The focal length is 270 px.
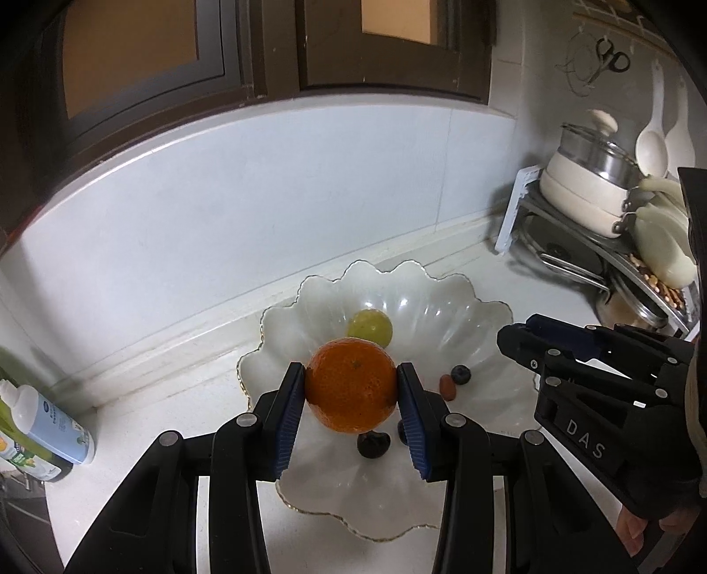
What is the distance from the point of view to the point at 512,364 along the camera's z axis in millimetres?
235

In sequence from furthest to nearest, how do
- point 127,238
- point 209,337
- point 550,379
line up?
point 209,337 → point 127,238 → point 550,379

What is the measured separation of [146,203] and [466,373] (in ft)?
1.143

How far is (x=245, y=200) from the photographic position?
0.747 ft

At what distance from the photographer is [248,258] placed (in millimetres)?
270

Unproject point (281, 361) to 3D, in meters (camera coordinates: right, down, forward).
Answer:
(-0.067, 0.061, 0.258)

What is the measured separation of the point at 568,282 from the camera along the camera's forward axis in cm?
39.2

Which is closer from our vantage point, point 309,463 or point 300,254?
point 309,463

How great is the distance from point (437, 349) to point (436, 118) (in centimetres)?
27.9

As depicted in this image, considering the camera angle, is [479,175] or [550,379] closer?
[550,379]

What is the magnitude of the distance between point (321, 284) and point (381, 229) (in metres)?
0.113

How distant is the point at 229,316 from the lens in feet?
0.961

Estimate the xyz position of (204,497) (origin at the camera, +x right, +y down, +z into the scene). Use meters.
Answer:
(-0.142, 0.194, 0.184)

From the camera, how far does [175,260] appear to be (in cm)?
22.3

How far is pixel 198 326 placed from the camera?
280 millimetres

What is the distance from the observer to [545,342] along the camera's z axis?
0.365 feet

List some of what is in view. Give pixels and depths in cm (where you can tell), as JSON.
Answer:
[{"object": "green-yellow fruit", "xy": [369, 328], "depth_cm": 27.9}, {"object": "counter", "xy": [146, 410], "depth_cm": 24.4}, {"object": "small red fruit", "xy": [447, 387], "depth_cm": 25.3}, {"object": "white scalloped bowl", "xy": [486, 309], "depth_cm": 27.4}, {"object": "cream lidded pot", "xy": [587, 186]}, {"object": "dark fruit", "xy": [374, 445], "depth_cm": 20.8}]

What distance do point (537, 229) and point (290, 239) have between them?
49.5cm
